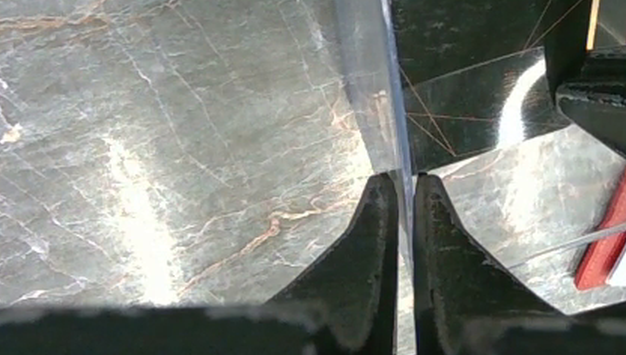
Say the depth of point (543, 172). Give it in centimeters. About 23.2cm
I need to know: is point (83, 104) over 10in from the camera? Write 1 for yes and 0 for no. 0
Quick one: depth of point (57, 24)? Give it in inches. About 6.2in
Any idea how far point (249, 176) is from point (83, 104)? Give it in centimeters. About 5.2cm
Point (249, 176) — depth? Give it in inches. About 8.1in
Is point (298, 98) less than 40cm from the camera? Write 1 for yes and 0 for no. 1
